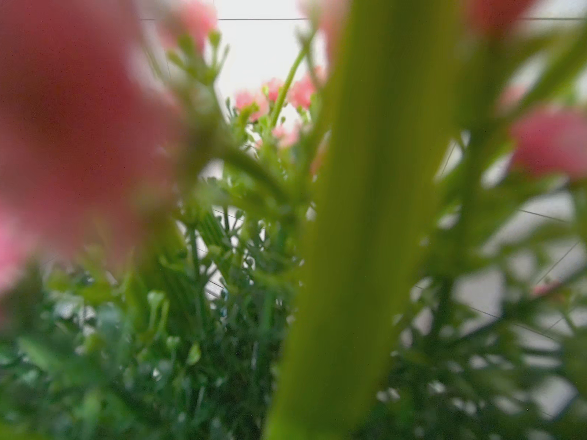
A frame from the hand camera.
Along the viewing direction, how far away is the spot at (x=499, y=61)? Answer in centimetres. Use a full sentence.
From the look of it, the spot at (x=499, y=61) is 3.9 cm from the camera.
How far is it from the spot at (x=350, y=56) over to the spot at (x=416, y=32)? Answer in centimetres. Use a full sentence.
The vector from the spot at (x=350, y=56) to the spot at (x=416, y=32) has a length of 0.8 cm.
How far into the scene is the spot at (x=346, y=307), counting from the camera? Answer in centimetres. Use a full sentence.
The range from the camera to the spot at (x=346, y=307) is 3.7 cm.
